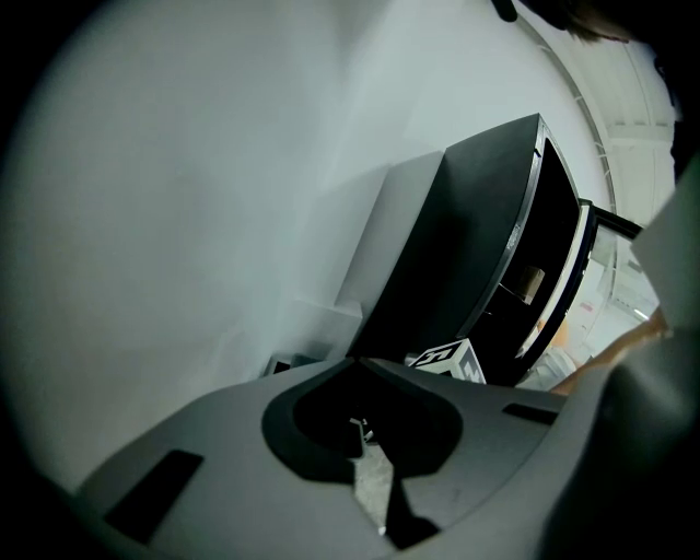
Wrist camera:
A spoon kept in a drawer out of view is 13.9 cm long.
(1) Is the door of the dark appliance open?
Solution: Yes
(2) For the dark fridge @ <471, 252> and the surface at <395, 203>, whose distance to the camera is larger?
Solution: surface at <395, 203>
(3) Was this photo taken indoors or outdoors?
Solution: Indoors
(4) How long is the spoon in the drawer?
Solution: 13.9 cm
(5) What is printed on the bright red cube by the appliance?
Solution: The cube isn't red; it is white with black markings.
